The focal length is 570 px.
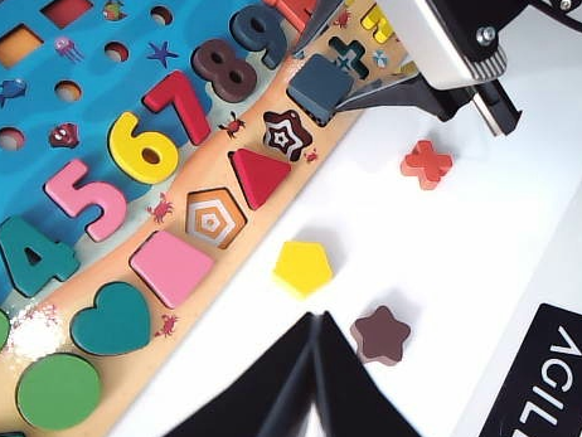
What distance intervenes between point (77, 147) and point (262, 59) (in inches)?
6.11

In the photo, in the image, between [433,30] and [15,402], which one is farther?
[15,402]

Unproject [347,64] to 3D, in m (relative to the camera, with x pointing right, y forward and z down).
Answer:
(0.047, 0.483, -0.129)

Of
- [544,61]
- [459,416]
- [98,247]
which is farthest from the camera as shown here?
[544,61]

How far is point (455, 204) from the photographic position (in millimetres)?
459

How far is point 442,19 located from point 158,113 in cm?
24.7

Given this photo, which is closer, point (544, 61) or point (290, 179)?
point (290, 179)

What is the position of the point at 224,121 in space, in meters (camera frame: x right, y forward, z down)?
(-0.047, 0.419, -0.069)

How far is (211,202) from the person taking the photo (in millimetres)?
396

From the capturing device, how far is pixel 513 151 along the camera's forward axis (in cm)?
49.8

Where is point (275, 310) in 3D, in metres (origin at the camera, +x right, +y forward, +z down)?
(-0.011, 0.386, 0.062)

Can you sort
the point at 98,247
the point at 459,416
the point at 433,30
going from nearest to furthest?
the point at 433,30, the point at 98,247, the point at 459,416

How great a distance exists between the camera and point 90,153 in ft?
1.22

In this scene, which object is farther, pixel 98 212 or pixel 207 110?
pixel 207 110

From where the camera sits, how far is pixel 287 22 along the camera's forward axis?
1.544ft

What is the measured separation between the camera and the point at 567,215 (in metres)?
0.53

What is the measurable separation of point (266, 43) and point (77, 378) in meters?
0.27

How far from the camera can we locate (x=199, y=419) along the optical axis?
2.94 inches

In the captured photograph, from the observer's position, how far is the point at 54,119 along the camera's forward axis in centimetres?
37.0

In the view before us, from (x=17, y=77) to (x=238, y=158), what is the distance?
0.14 m

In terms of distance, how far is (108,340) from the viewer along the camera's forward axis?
1.115 feet

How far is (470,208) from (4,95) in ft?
1.11

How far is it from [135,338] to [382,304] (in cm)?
16.9
